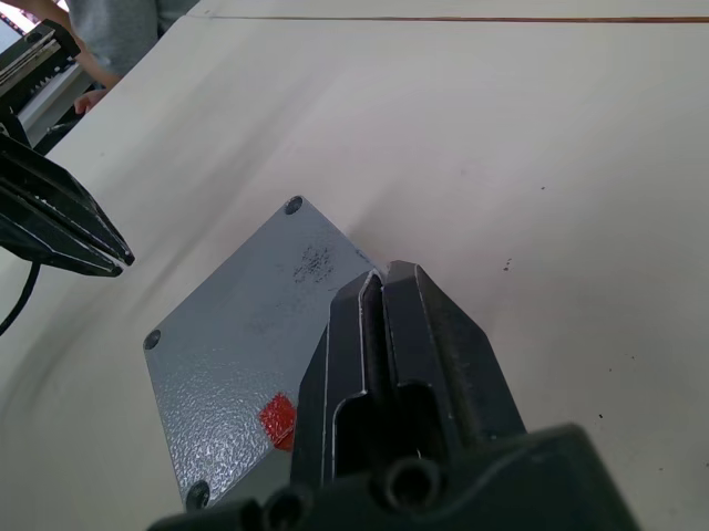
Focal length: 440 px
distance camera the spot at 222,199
245 mm
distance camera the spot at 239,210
233 mm
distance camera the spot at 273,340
118 mm
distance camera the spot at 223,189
251 mm
